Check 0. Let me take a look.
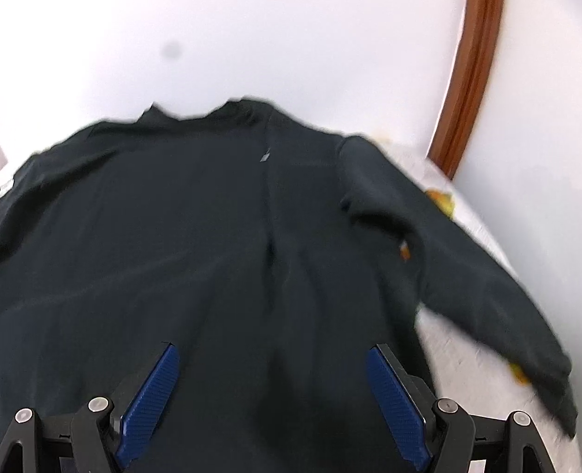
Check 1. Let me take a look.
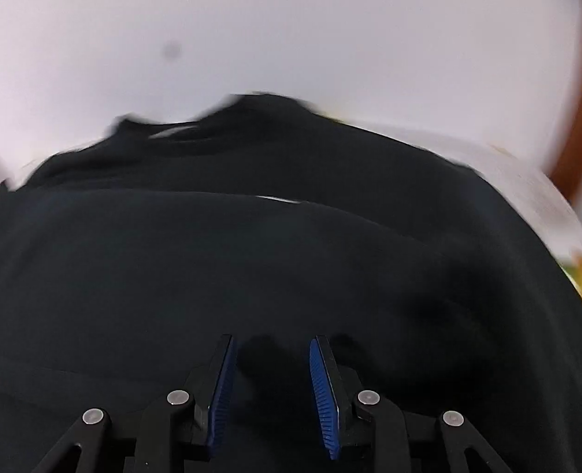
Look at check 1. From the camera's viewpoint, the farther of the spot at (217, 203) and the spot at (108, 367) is the spot at (217, 203).
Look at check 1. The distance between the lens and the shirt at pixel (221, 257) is 0.150 m.
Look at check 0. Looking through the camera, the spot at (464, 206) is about 0.394 m away.
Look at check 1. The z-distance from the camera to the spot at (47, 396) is 0.096 m.
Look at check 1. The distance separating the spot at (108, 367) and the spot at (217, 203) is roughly 0.113 m.
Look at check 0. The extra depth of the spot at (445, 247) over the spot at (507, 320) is 0.065 m.
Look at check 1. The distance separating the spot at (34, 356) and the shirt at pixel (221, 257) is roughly 0.139 m.
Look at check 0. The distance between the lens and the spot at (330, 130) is 0.572 m.
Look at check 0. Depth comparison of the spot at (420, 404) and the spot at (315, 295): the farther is the spot at (315, 295).
